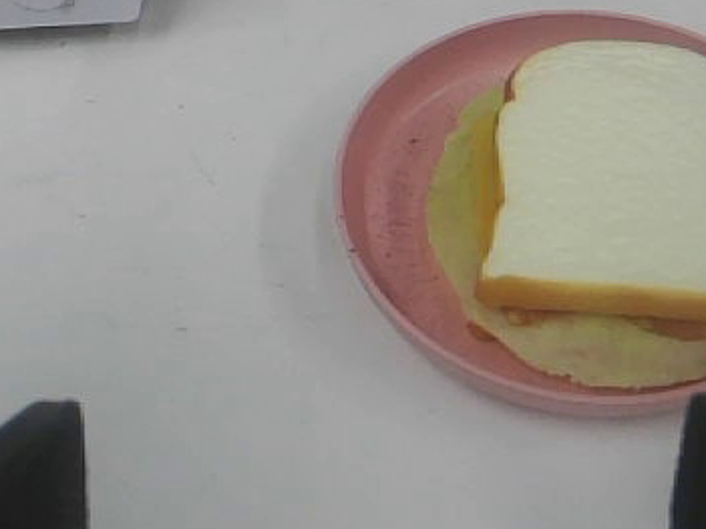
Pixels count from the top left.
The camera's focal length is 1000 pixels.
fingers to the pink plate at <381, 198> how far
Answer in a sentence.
The gap between the jaw tips and the pink plate at <381, 198> is about 0.322 meters.
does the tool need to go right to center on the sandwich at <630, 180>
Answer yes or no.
Yes
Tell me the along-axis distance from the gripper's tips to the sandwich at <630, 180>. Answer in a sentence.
The forward distance from the fingertips along the tool axis to the sandwich at <630, 180> is 0.263 meters.
